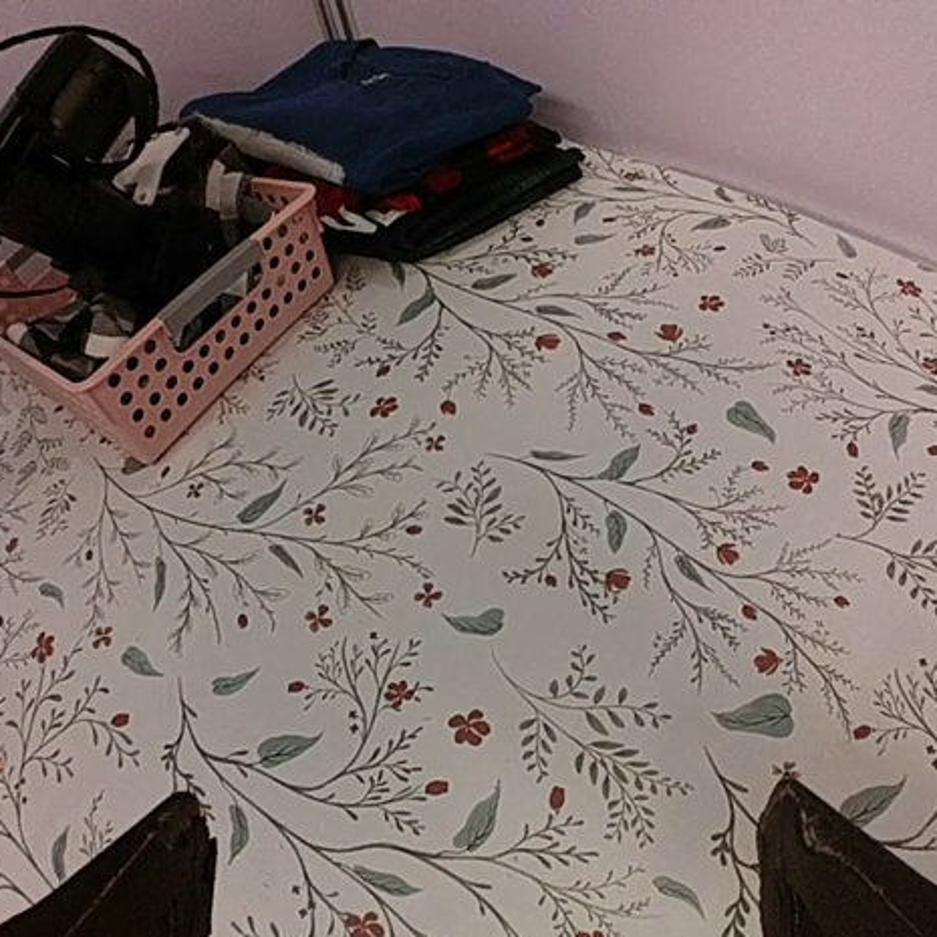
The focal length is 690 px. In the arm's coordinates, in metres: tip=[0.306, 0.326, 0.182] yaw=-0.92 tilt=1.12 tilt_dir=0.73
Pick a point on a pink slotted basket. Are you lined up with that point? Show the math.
Pink slotted basket: pixel (156, 387)
Going straight down, the gripper lands at: (563, 897)
Gap right in the picture ≈ -0.217 m
Gap up in the picture ≈ 0.270 m
Picture right, in the arm's axes = (cos(yaw), sin(yaw)) = (cos(-0.92), sin(-0.92)) = (0.606, -0.796)
Picture up, in the arm's axes = (-sin(yaw), cos(yaw)) = (0.796, 0.606)
Move = gap right × picture right + gap up × picture up = -0.217 × (0.606, -0.796) + 0.270 × (0.796, 0.606) = (0.083, 0.336) m
New position = tip + move = (0.306, 0.326) + (0.083, 0.336) = (0.389, 0.662) m
Length of the move = √(0.083² + 0.336²) = 0.346 m
Lined up (within 0.02 m)? 0.346 ≥ 0.02, so no
